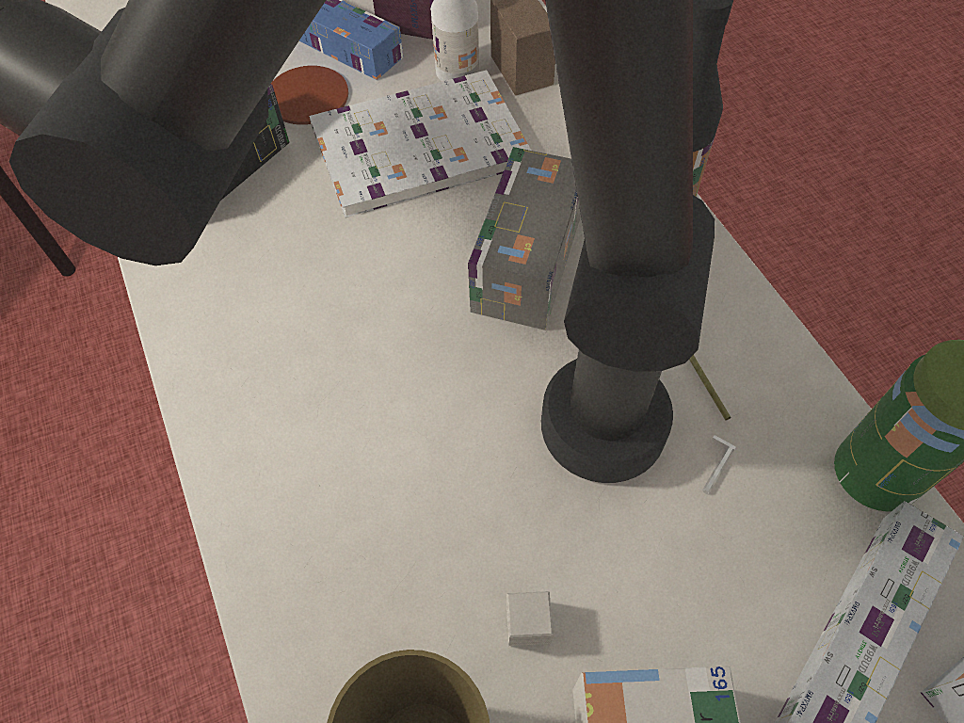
**Question:** Identify whichever of the box at <525, 240> and the coaster at <309, 92> lies farther from the camera.
**Answer:** the coaster

**Question:** Give an estimate of the distance between the box at <525, 240> and the coaster at <309, 92>. Give it in centimeters.
**Answer:** 34.2 cm

**Question:** the block at <529, 618> broader than 1.5 cm
Yes or no?
**Answer:** yes

**Question:** The hex key at <720, 463> and the block at <529, 618>: which is further from the camera?
**Answer:** the hex key

